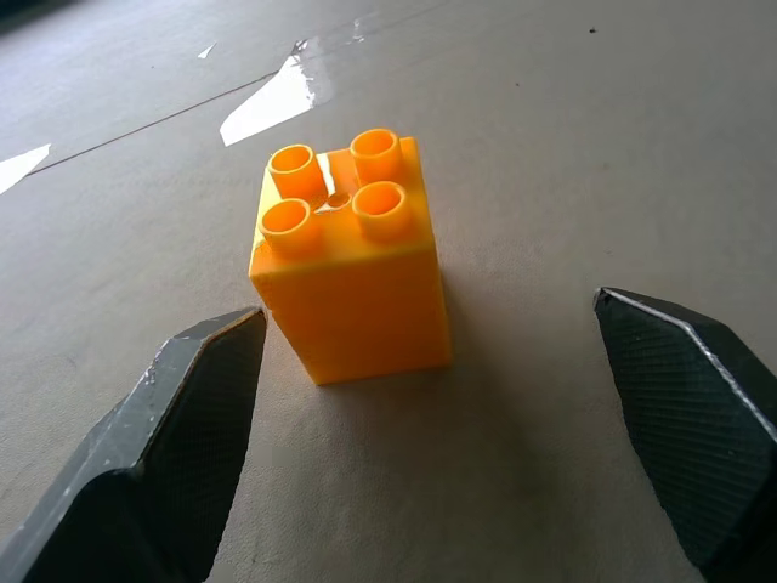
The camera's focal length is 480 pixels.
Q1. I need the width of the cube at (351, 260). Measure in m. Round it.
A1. 0.03 m

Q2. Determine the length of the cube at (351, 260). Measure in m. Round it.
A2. 0.05 m

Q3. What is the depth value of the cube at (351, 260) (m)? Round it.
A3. 0.08 m

